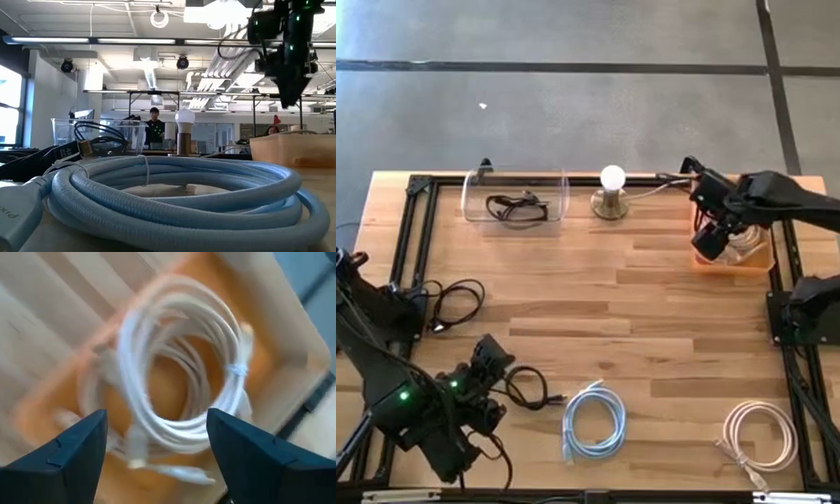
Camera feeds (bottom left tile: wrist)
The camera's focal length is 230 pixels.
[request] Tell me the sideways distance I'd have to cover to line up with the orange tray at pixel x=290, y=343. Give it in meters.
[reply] 0.16m right
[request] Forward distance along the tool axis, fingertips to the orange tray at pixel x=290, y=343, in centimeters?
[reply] about 16cm
